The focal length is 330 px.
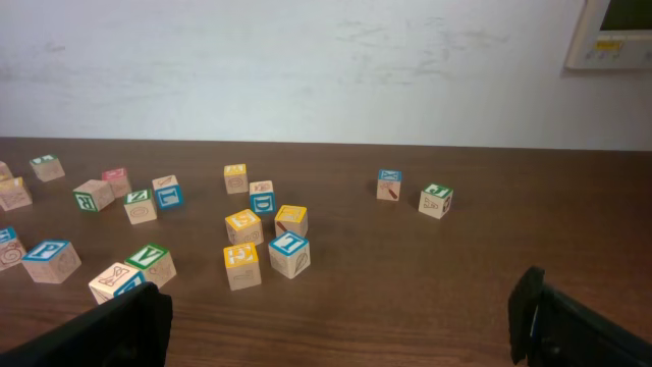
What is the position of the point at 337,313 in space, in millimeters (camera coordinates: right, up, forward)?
(13, -117, 294)

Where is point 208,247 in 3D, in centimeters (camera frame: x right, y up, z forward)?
(-13.0, -7.3, 37.5)

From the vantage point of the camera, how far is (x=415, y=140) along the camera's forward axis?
61.0 cm

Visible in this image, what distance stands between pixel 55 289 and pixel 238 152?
1.101 feet

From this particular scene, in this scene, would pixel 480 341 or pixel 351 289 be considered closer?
pixel 480 341

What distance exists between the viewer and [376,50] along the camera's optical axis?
0.54 meters

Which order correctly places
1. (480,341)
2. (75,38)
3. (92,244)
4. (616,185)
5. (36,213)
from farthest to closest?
(75,38)
(616,185)
(36,213)
(92,244)
(480,341)

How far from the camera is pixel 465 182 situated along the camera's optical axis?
0.49 m

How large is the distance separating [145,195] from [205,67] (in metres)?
0.27

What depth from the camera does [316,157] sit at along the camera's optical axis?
575mm

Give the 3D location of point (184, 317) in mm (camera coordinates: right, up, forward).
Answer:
(-123, -120, 293)

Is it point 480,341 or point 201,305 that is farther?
point 201,305

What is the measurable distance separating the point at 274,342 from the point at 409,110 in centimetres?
44.8

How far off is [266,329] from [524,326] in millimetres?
236

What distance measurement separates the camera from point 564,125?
57.1 centimetres

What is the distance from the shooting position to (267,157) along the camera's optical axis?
1.895 ft

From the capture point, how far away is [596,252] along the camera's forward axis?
1.170 feet

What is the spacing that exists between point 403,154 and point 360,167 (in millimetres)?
94

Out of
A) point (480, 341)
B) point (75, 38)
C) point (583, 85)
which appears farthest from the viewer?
point (75, 38)

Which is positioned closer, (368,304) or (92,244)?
(368,304)

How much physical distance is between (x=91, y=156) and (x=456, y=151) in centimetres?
65.9

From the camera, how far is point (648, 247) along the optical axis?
36.2 centimetres

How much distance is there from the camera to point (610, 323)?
6.7 centimetres
